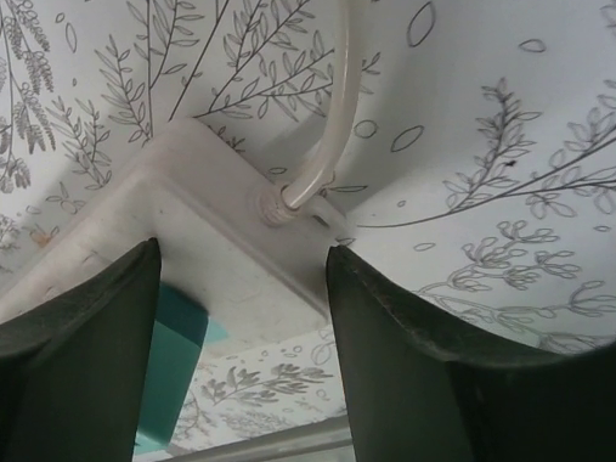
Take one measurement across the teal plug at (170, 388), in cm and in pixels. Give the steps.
True size ≈ 4.6 cm
Edges: (161, 448), (185, 295)
Size in the image = √((185 − 161)² + (448 − 295)²) = 155 px
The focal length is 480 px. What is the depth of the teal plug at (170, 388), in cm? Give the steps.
Distance = focal length × true size ÷ size in the image = 480 × 4.6 ÷ 155 = 14.2 cm
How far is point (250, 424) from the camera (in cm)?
31.6
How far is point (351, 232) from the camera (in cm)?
16.1
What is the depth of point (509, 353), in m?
0.066
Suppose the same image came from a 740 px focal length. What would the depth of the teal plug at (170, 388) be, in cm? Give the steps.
Distance = focal length × true size ÷ size in the image = 740 × 4.6 ÷ 155 = 22.0 cm
